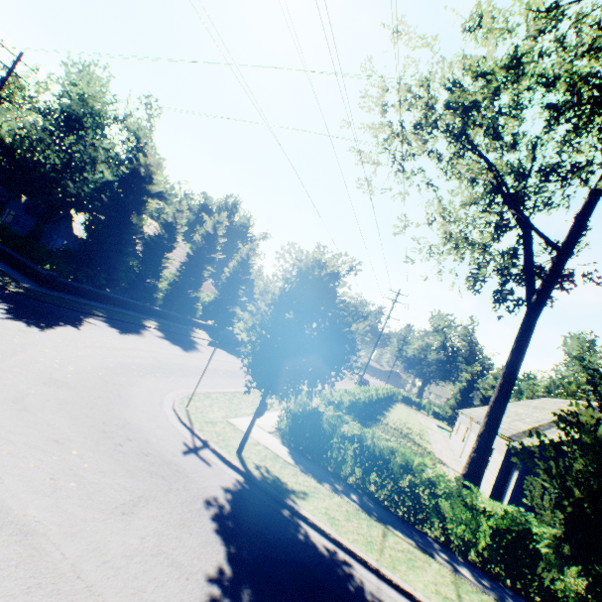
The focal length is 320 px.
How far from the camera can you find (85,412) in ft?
24.6

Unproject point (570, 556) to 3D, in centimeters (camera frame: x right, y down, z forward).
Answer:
(506, 480, 600)

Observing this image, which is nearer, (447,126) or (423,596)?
(423,596)

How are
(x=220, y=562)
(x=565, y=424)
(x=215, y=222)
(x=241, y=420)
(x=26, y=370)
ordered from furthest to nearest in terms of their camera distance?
(x=215, y=222)
(x=241, y=420)
(x=26, y=370)
(x=565, y=424)
(x=220, y=562)

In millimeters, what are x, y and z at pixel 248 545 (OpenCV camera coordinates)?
(-938, 4369, 5726)

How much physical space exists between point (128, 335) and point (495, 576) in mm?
16996

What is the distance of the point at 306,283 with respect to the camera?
348 inches

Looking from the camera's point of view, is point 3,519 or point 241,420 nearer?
point 3,519

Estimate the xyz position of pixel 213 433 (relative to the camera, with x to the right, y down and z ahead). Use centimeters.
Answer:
(-254, 386, 929)

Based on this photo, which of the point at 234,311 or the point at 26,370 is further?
the point at 234,311

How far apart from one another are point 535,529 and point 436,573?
140 inches

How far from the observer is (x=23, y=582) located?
3.59 metres

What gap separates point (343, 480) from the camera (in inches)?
400

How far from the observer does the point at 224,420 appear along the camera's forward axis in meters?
10.7

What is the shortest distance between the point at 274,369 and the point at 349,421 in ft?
12.9

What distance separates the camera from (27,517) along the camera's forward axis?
4343mm

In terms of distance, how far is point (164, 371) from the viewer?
13216 millimetres

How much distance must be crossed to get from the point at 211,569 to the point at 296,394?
3.80 metres

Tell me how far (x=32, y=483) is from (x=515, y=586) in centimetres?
1175

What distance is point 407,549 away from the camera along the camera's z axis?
789 centimetres

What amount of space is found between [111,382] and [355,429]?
7961mm

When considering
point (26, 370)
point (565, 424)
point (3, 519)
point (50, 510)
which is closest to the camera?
point (3, 519)

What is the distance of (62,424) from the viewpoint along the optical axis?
21.7ft
